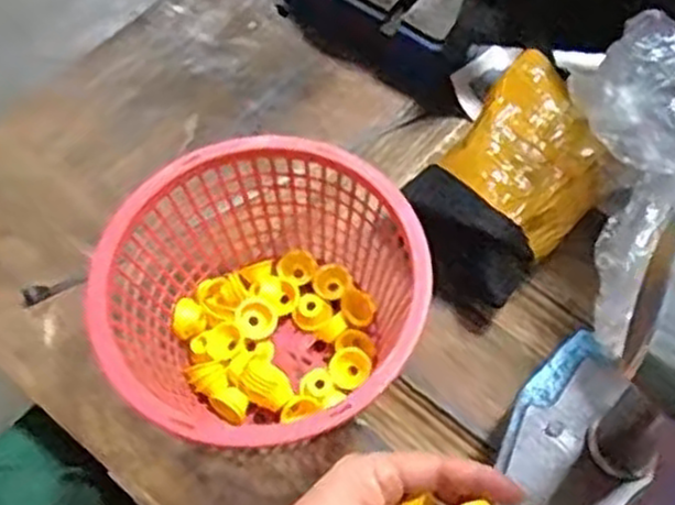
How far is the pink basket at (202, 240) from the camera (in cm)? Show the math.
Opposite edges: (85, 286), (432, 286)
Physical span ≈ 19.6 cm
Apparent span = 432 - 85 = 347 px
Focal length ≈ 830 px
Depth = focal length · physical span / apparent span = 830 · 19.6 / 347 = 46.9 cm
